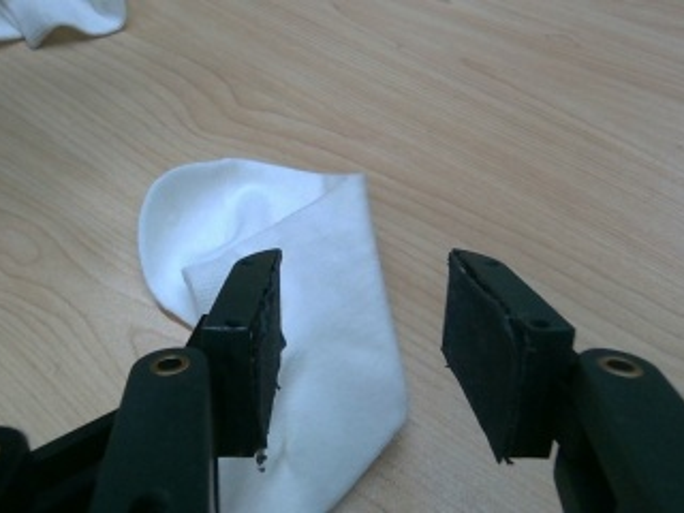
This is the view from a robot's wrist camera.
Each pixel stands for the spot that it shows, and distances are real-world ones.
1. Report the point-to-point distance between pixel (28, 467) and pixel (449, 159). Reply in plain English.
The real-world distance between pixel (28, 467) and pixel (449, 159) is approximately 7.7 in.
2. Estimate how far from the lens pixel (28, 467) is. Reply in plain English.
The depth of pixel (28, 467) is 2.2 in.
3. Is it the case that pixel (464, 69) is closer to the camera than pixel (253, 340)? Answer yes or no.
no
